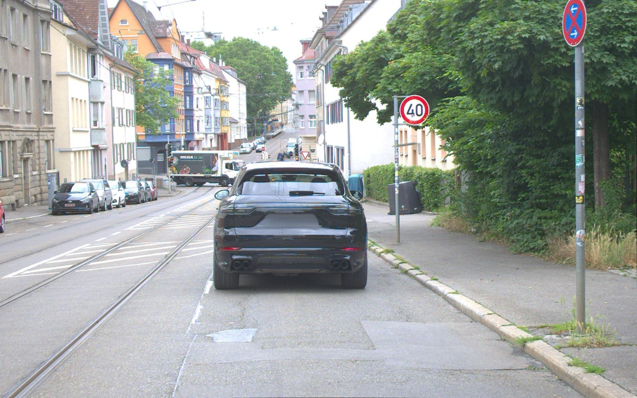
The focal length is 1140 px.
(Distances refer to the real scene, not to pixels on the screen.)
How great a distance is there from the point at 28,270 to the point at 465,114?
866 cm

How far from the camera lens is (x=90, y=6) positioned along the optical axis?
78.1 meters

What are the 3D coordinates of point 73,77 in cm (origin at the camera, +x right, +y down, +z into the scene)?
(-1462, -700, 6844)

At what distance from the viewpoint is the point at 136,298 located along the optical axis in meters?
14.2

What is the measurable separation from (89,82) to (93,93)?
116cm

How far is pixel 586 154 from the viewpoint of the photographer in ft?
57.4

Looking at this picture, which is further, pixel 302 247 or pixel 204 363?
pixel 302 247

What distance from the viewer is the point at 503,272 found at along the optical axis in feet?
52.4

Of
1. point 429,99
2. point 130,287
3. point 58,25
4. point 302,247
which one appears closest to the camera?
point 302,247

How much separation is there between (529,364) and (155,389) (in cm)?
316

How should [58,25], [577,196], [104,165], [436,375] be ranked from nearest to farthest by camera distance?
[436,375], [577,196], [58,25], [104,165]

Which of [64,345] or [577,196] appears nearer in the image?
[64,345]

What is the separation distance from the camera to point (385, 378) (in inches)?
334

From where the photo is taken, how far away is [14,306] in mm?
13395

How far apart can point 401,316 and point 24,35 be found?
47.7m

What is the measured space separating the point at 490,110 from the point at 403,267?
14.3 feet

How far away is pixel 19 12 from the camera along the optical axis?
54.7 m

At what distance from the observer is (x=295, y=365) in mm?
8821

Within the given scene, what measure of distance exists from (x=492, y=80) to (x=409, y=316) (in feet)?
19.7

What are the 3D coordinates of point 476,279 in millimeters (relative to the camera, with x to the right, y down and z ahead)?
(2154, 1128, 15299)

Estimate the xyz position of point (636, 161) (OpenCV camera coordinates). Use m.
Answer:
(5.02, -0.52, 17.85)

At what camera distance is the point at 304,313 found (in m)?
12.2
